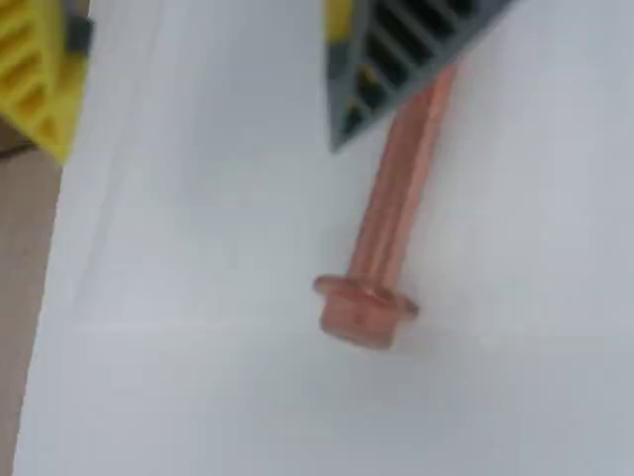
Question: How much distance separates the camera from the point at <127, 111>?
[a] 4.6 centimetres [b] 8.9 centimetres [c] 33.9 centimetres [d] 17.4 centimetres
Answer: [d]

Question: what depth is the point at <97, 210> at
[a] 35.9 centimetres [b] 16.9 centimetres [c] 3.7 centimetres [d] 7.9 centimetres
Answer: [b]

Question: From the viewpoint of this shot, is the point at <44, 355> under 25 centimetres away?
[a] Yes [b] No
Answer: [a]

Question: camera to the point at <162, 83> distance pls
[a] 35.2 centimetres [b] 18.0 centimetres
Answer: [b]

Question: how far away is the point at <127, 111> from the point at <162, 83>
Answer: 1.8 centimetres

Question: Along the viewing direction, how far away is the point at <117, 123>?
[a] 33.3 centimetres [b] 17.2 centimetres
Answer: [b]

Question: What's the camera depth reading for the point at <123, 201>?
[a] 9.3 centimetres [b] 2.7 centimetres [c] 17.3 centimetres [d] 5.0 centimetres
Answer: [c]

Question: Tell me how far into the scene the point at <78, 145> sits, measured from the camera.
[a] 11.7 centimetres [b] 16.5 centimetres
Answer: [b]

